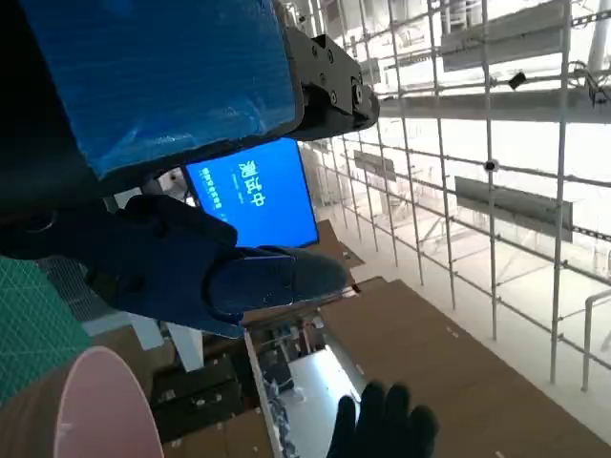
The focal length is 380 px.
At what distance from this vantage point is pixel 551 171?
2949 mm

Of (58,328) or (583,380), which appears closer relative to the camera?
(58,328)

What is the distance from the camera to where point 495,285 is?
11.943ft

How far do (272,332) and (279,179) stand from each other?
112.76 inches

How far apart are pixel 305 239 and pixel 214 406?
5.810 ft

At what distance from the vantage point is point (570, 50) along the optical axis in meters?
2.440

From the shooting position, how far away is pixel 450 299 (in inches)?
160.47

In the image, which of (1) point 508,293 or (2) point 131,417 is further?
(1) point 508,293

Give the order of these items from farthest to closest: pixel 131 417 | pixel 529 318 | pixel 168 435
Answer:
1. pixel 529 318
2. pixel 168 435
3. pixel 131 417

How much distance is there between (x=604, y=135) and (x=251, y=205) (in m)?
2.669

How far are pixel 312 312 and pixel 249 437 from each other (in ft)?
5.316

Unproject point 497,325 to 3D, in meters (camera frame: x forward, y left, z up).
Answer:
(3.538, -1.843, -0.898)

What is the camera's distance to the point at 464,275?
13.285ft

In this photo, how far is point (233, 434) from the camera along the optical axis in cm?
236.0

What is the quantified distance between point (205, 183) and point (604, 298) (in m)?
3.275

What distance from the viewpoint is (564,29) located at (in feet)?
7.866

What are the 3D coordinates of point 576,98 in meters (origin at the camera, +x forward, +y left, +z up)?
(2.410, -1.769, 0.864)

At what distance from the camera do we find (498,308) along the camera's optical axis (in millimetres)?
3603

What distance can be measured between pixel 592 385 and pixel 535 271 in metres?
1.006

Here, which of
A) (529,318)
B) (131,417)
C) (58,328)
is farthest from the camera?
(529,318)

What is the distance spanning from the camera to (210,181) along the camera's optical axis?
3.553 feet

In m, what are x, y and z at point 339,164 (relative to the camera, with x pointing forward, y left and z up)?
(6.082, -0.570, 1.086)

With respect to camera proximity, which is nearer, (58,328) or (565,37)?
(58,328)
